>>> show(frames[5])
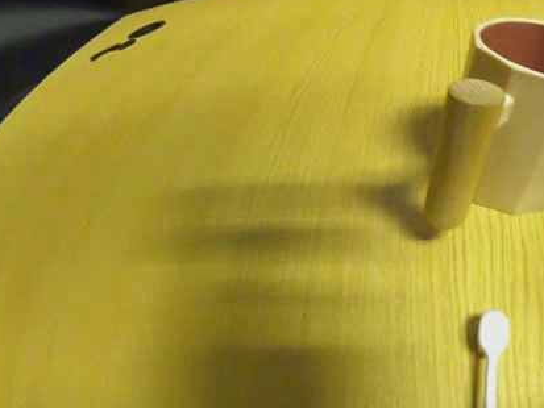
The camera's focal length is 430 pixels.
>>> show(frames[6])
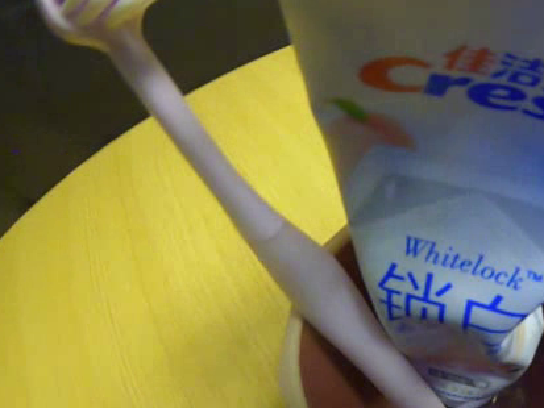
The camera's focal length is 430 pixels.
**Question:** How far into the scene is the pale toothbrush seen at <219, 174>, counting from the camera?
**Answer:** It's 81 mm away.

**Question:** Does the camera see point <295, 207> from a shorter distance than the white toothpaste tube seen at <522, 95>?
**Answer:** no

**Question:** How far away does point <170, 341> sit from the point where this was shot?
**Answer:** Approximately 247 mm.

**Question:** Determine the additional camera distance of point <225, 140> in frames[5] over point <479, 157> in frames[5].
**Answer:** Roughly 150 mm.

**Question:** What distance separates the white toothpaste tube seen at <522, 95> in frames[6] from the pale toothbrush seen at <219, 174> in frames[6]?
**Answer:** The distance is about 55 mm.

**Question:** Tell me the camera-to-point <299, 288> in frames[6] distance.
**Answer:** Its depth is about 79 mm.

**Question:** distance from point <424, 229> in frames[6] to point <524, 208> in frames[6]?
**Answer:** I'd say 15 mm.

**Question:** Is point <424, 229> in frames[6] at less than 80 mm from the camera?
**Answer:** yes

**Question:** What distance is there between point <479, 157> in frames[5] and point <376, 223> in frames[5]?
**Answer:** That's roughly 82 mm.

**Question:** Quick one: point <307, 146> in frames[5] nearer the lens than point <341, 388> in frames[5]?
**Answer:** no

